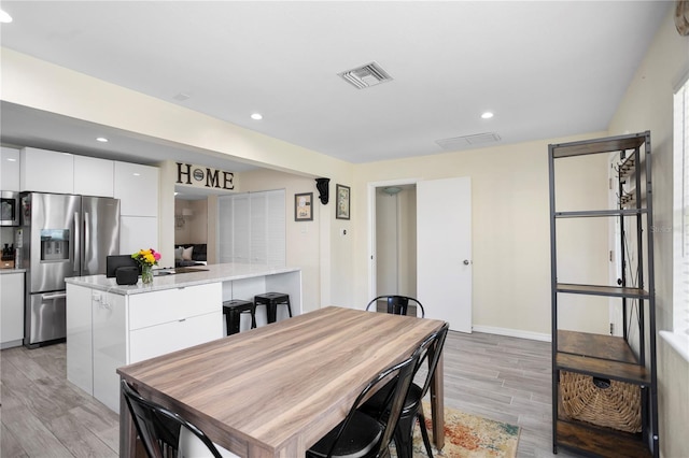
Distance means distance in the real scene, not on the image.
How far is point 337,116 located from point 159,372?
2.61 metres

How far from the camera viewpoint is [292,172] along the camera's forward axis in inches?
172

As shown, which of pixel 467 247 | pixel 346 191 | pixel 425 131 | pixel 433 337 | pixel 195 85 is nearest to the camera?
pixel 433 337

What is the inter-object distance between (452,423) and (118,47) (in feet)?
10.5

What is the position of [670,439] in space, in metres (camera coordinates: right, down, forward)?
(1.62, 1.05, 1.66)

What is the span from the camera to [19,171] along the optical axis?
4023 mm

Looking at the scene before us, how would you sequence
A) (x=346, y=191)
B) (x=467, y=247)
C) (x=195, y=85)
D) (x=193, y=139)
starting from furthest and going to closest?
1. (x=346, y=191)
2. (x=467, y=247)
3. (x=193, y=139)
4. (x=195, y=85)

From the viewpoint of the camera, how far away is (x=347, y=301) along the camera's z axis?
5.23 m

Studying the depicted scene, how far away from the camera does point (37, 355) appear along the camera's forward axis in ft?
12.2

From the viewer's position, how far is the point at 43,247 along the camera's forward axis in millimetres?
4020

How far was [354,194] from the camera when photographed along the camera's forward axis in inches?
213

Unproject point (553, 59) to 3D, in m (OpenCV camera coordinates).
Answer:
(1.35, -1.09, 2.15)

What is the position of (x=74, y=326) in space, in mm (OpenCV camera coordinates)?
(-2290, 827, 2828)

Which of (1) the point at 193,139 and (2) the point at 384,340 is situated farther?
(1) the point at 193,139

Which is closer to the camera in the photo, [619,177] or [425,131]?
[619,177]

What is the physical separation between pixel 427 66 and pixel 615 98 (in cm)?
178

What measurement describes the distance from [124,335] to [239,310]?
3.96 feet

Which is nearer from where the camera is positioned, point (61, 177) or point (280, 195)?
point (61, 177)

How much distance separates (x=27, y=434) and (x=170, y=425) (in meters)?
2.04

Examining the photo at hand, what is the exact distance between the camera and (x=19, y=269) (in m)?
4.04

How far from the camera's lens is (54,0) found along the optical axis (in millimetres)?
1608

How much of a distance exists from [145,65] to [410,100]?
1978 mm

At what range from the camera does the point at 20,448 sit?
2070 millimetres
